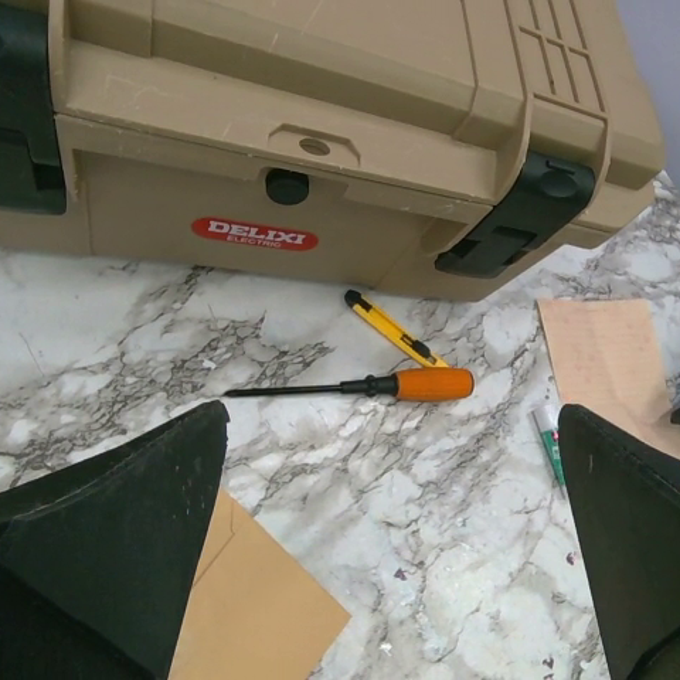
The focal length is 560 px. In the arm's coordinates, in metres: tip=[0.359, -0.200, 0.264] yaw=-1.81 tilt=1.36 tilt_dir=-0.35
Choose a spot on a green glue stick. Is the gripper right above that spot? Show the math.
Green glue stick: at (546, 414)
Where the gripper would land: (237, 534)
Gap right in the image ≈ 0.253 m
Gap up in the image ≈ 0.116 m
Image right, in the arm's axes = (cos(yaw), sin(yaw)) = (cos(-1.81), sin(-1.81)) = (-0.237, -0.972)
Image up, in the arm's axes = (-sin(yaw), cos(yaw)) = (0.972, -0.237)
Move = gap right × image right + gap up × image up = 0.253 × (-0.237, -0.972) + 0.116 × (0.972, -0.237) = (0.053, -0.273) m
Goal = tip + move = (0.359, -0.200) + (0.053, -0.273) = (0.412, -0.473) m
Length of the move = √(0.053² + (-0.273)²) = 0.278 m
Lined up (within 0.02 m)? 0.278 ≥ 0.02, so no
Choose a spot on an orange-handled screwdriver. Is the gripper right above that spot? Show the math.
Orange-handled screwdriver: at (420, 383)
Where the gripper would land: (237, 534)
Gap right in the image ≈ 0.117 m
Gap up in the image ≈ 0.113 m
Image right, in the arm's axes = (cos(yaw), sin(yaw)) = (cos(-1.81), sin(-1.81)) = (-0.237, -0.972)
Image up, in the arm's axes = (-sin(yaw), cos(yaw)) = (0.972, -0.237)
Move = gap right × image right + gap up × image up = 0.117 × (-0.237, -0.972) + 0.113 × (0.972, -0.237) = (0.082, -0.141) m
Goal = tip + move = (0.359, -0.200) + (0.082, -0.141) = (0.441, -0.341) m
Length of the move = √(0.082² + (-0.141)²) = 0.163 m
Lined up (within 0.02 m)? 0.163 ≥ 0.02, so no
